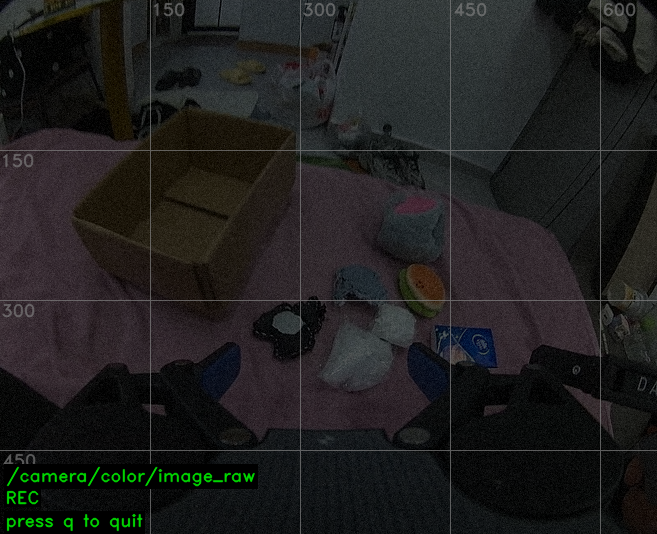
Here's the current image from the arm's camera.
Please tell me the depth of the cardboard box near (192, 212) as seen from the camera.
33.8 cm

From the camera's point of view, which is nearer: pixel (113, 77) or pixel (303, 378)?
pixel (303, 378)

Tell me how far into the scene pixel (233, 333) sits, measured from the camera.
27.4 cm

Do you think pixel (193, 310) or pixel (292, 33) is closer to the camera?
pixel (193, 310)

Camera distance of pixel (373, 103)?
119.6 cm

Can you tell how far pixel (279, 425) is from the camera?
23.1 cm

